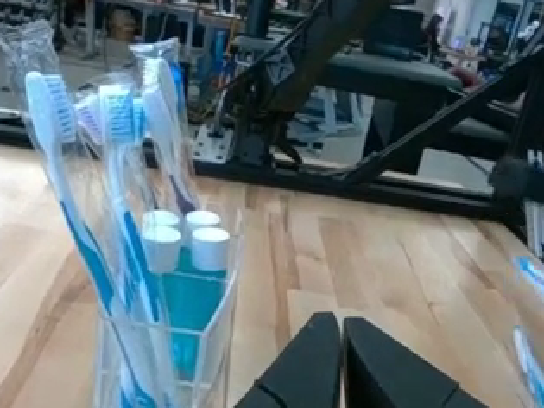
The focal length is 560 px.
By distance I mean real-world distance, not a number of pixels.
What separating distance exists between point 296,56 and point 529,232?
14.12 inches

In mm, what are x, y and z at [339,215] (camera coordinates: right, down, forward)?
(82, 14, 674)

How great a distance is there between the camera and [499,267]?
60.5 centimetres

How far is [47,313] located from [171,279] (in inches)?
4.81

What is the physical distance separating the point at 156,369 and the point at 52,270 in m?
0.201

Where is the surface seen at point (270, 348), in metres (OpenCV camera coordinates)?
(-0.001, 0.102, 0.389)

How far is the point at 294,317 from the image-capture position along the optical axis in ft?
1.418

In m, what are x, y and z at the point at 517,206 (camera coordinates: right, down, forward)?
(0.335, 0.004, 0.754)

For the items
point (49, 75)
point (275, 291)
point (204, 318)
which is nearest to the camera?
point (49, 75)

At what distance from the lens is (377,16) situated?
0.602 metres

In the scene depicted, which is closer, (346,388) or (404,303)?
(346,388)

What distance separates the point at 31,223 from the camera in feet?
1.678

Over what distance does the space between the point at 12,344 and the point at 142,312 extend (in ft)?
0.424

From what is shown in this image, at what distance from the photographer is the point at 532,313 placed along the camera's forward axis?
0.511 meters

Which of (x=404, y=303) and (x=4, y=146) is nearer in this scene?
(x=404, y=303)

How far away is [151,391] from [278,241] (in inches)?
11.99

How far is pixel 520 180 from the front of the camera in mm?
409

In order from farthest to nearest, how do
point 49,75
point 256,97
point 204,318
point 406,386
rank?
point 256,97 > point 204,318 > point 49,75 > point 406,386

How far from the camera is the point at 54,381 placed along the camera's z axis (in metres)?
0.322

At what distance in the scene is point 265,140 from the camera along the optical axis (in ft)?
2.391

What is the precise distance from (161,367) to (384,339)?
0.210 metres

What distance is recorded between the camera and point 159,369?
0.910ft

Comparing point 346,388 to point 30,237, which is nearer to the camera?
point 346,388
